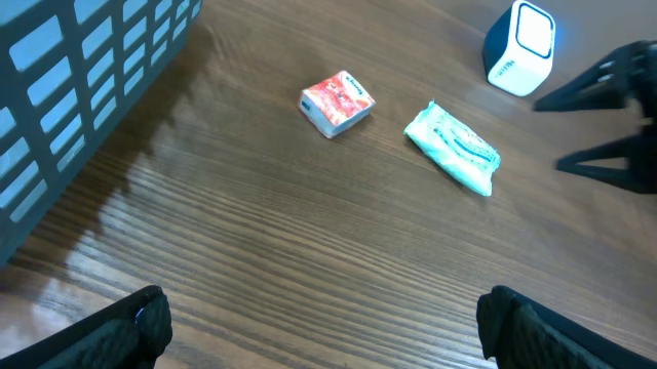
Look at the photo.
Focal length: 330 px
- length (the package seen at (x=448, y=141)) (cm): 11
